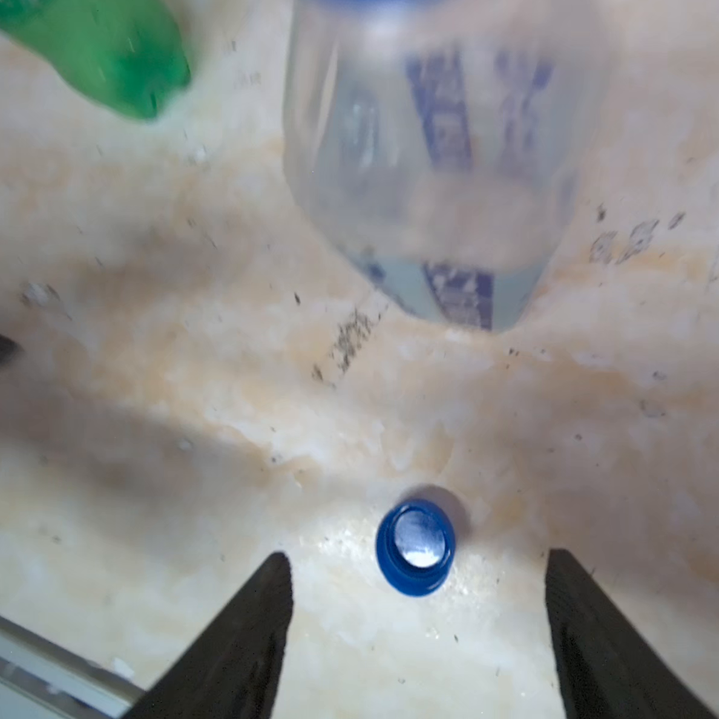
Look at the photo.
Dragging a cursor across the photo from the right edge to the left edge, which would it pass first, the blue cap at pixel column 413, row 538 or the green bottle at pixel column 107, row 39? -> the blue cap
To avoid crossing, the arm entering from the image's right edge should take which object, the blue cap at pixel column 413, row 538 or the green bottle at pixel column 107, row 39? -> the blue cap
